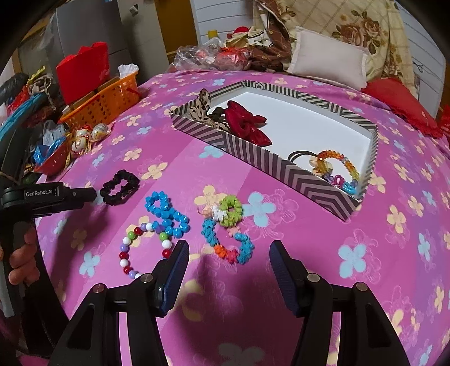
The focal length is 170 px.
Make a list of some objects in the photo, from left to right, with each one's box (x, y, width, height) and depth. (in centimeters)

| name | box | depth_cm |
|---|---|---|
| orange plastic basket | [59, 72, 81, 56] | 39.2 |
| black scrunchie | [100, 170, 40, 36] | 21.5 |
| blue beaded bracelet | [145, 191, 45, 49] | 19.9 |
| clear plastic bag | [167, 37, 82, 35] | 71.2 |
| striped shallow box | [171, 80, 207, 141] | 14.9 |
| colorful beaded bracelet | [201, 218, 54, 46] | 14.5 |
| red bow scrunchie | [225, 101, 47, 46] | 22.4 |
| black hair tie | [288, 151, 30, 12] | 22.1 |
| colorful beaded bracelet | [317, 150, 42, 33] | 18.8 |

